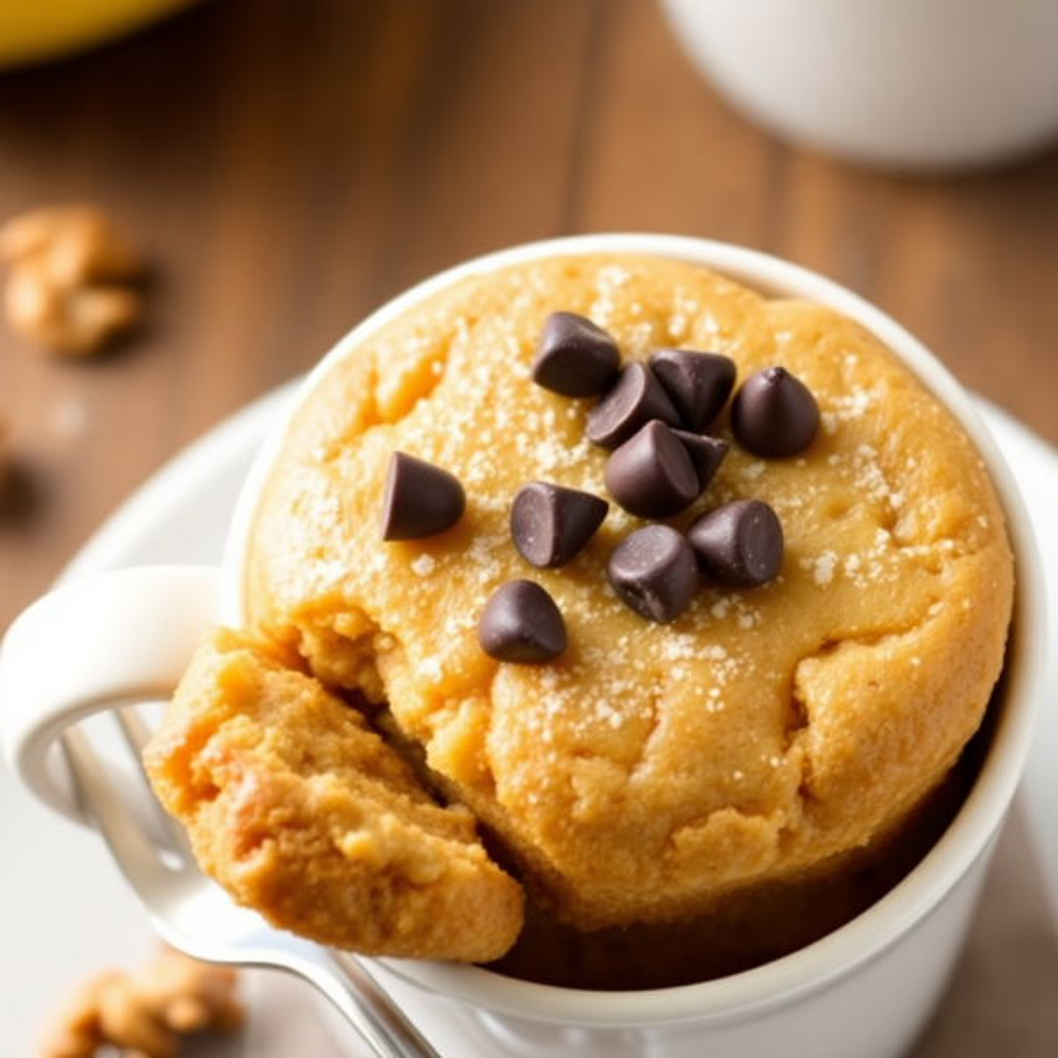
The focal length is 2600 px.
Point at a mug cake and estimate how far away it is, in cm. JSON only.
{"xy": [591, 621], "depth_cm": 26.8}
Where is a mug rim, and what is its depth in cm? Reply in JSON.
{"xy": [983, 790], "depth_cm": 27.4}
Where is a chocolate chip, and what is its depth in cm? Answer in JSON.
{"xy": [653, 473], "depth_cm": 26.6}
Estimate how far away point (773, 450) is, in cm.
27.6
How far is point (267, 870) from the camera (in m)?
0.249
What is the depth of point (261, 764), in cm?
25.5
